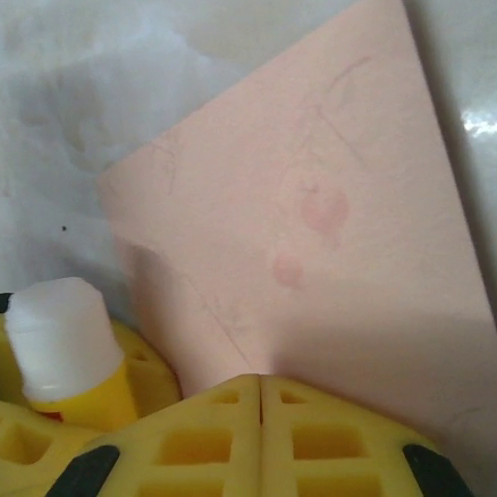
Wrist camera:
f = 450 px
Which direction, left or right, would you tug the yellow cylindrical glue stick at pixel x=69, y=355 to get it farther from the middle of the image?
left

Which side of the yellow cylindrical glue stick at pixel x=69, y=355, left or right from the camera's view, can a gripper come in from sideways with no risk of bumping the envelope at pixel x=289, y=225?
left

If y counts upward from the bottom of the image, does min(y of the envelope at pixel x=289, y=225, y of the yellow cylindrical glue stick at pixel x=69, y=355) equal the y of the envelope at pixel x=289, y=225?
no

